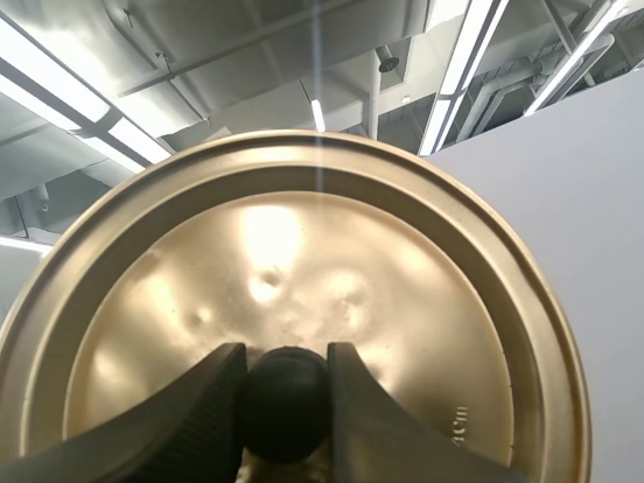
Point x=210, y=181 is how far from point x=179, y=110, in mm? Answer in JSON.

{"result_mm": 2534}

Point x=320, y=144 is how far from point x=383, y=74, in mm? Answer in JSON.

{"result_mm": 3018}

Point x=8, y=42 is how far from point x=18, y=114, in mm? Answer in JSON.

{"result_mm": 1284}

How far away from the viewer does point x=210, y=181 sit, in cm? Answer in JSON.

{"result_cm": 14.4}

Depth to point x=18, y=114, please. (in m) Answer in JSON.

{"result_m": 2.130}

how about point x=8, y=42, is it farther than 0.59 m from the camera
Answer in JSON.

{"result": true}

